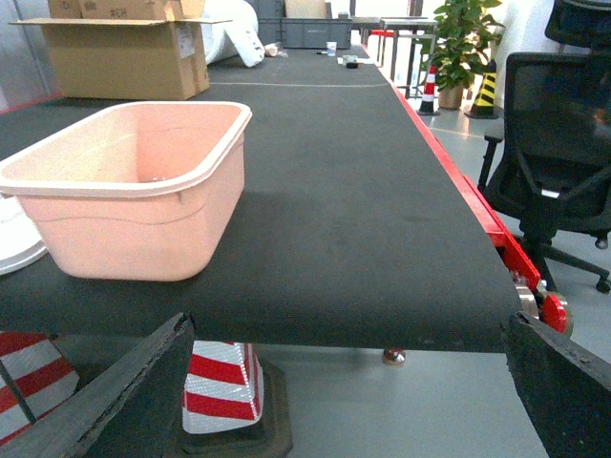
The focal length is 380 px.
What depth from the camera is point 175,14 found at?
1.310 metres

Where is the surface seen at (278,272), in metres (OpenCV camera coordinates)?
(-0.044, 0.045, 0.496)

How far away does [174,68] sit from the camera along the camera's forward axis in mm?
1273

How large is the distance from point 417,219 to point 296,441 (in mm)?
837

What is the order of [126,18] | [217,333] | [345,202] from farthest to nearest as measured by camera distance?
1. [126,18]
2. [345,202]
3. [217,333]

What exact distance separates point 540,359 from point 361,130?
1006 millimetres

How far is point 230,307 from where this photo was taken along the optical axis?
1.519 feet

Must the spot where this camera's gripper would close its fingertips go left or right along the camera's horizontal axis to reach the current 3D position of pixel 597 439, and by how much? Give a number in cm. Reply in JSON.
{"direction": "right", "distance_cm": 4.4}

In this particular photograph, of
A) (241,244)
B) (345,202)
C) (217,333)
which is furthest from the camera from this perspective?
(345,202)

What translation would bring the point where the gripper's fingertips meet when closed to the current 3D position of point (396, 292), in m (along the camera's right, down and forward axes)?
(0.095, 0.045, 0.369)

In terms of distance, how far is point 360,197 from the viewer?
684 millimetres

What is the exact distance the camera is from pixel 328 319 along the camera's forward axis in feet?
1.505

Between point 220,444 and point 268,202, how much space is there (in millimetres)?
770

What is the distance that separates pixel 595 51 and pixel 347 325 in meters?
1.283

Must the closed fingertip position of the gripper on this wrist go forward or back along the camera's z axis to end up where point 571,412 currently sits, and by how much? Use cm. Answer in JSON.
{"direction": "back", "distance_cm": 2.5}

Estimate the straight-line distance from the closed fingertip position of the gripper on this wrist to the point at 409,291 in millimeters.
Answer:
388

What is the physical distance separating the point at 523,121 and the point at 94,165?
1.375m

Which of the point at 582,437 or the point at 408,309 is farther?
the point at 408,309

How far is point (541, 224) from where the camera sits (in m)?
1.443

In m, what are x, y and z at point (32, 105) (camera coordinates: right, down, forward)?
(-0.944, -0.448, 1.287)

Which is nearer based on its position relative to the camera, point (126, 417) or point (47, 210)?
point (126, 417)

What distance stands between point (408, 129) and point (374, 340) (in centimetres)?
74.4

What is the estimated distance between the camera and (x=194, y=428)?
3.376 feet

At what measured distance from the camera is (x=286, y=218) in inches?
24.24

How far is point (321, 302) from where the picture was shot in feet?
1.524

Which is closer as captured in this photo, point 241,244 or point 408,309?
point 408,309

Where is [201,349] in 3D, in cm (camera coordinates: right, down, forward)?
(-26.7, 27.3, 92.5)
